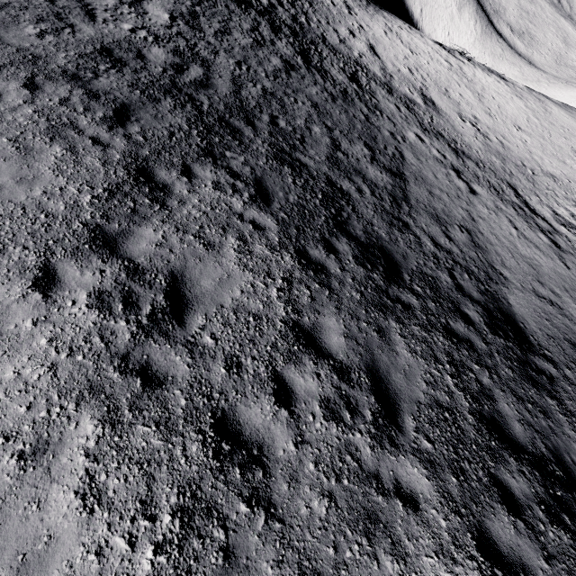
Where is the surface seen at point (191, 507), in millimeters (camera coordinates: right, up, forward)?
(-1133, -2567, 3373)

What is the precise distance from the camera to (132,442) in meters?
3.58

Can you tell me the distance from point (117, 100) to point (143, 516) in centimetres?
949

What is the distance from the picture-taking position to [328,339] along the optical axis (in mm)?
5602

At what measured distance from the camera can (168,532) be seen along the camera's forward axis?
10.4 feet

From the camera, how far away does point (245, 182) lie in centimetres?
788

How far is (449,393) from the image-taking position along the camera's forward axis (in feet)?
19.1

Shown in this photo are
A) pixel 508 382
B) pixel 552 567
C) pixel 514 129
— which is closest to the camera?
pixel 552 567

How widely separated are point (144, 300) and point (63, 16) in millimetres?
10907

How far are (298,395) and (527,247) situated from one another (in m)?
13.8

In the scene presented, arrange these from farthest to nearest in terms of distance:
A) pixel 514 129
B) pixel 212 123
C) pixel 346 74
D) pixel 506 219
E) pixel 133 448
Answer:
pixel 514 129 > pixel 346 74 > pixel 506 219 > pixel 212 123 > pixel 133 448

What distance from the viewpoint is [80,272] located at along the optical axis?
189 inches

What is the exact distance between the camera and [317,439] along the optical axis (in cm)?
437

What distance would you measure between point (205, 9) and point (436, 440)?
65.3 feet

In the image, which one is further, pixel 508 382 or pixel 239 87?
pixel 239 87

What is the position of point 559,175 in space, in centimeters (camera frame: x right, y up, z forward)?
(1948, 804, 2067)

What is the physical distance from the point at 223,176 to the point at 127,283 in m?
4.13

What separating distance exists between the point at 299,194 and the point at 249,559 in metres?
7.96

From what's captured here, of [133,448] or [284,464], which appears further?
[284,464]

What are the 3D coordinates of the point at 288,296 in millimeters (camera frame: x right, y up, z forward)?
(9, -176, 5930)

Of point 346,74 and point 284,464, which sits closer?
point 284,464

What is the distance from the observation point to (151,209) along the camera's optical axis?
615 cm

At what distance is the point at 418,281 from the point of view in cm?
813
